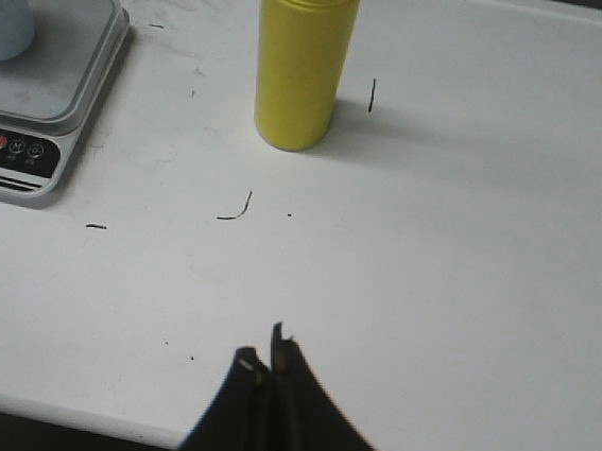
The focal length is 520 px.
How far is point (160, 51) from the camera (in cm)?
47.7
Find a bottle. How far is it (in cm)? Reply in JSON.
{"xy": [306, 34], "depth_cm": 33.8}
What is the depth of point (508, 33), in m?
0.509
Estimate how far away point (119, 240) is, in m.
0.393
